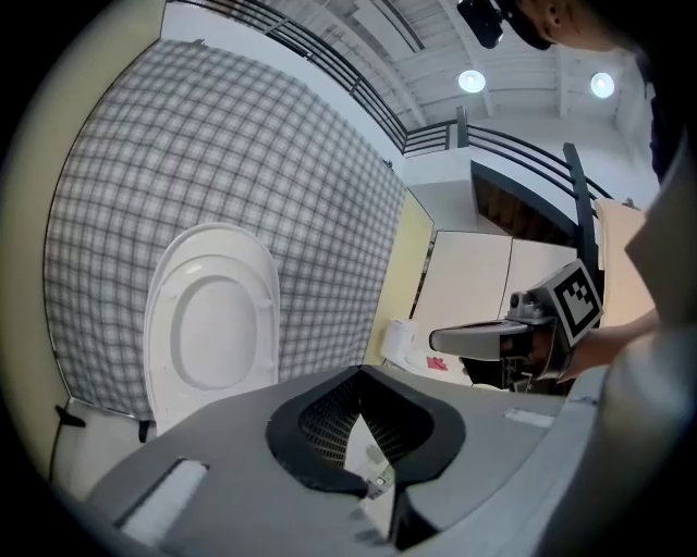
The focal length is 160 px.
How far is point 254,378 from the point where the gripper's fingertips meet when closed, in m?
0.472

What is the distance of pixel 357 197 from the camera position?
0.896 metres

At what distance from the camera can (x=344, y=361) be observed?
1.133 m

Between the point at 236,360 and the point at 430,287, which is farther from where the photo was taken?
the point at 430,287

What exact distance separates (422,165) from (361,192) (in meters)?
1.872

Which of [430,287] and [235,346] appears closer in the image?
[235,346]

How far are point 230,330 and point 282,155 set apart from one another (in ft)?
2.255

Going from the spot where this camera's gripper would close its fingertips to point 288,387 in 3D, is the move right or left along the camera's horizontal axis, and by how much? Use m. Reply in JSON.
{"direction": "left", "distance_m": 0.042}

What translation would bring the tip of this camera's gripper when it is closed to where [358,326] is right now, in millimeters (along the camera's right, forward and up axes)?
(48, 1046, -278)

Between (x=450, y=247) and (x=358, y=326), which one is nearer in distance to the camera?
(x=358, y=326)

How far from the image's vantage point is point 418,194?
85.65 inches

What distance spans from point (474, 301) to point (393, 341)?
3.149 ft

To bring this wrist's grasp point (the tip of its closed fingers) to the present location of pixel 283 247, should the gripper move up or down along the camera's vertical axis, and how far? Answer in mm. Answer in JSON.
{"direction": "up", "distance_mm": 197}

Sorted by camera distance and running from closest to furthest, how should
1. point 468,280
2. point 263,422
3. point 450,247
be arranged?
point 263,422
point 468,280
point 450,247

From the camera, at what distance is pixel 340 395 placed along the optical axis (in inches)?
3.20

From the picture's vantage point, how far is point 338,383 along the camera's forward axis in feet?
0.269

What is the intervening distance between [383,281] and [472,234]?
4.090ft

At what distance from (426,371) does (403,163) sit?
2750 millimetres

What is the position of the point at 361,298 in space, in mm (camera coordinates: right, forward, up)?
(68, 1103, -120)

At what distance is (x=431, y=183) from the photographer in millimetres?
1891

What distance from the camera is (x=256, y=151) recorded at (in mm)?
486

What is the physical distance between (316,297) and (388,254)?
0.654 meters

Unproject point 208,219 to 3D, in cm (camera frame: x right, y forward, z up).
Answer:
(-49.6, 44.7, 21.6)

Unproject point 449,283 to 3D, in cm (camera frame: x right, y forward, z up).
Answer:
(105.4, 161.5, -2.6)

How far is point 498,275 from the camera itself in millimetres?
1324

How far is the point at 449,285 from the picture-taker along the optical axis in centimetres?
161.0

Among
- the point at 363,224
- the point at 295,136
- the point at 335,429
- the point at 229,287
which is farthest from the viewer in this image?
the point at 363,224
